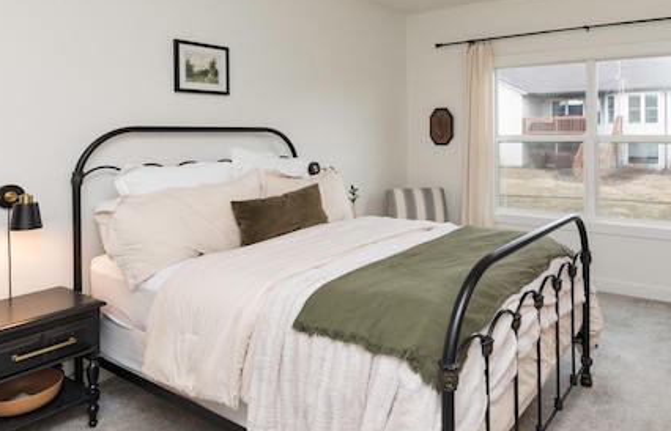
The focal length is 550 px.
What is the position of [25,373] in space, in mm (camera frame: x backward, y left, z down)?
(-2451, 1275, 659)

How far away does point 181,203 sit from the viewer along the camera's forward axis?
2.91m

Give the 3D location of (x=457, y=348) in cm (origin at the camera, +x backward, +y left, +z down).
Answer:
(-155, -35, 38)

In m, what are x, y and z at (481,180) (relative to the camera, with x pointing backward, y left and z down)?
(-4.97, -1.34, -0.33)

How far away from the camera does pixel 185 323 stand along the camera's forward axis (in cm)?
231

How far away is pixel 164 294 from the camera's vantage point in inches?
96.0

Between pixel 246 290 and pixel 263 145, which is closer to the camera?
pixel 246 290

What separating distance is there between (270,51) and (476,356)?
2975mm

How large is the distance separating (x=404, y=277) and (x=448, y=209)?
334cm

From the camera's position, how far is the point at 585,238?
275 centimetres

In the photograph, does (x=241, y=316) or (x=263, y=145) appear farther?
(x=263, y=145)

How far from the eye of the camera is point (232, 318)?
2120 millimetres

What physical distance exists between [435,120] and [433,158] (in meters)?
0.37

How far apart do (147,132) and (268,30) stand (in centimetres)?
124

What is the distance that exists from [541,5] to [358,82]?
1.70m

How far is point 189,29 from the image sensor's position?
352cm

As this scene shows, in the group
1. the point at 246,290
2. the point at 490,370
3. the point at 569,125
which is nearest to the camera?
the point at 490,370

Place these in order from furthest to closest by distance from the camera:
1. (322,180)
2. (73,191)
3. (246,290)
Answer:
(322,180) → (73,191) → (246,290)

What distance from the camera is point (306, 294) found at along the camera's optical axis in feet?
6.68

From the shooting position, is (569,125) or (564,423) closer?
(564,423)

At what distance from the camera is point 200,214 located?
2.92 metres

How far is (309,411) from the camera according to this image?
183 centimetres

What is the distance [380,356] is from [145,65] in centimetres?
243
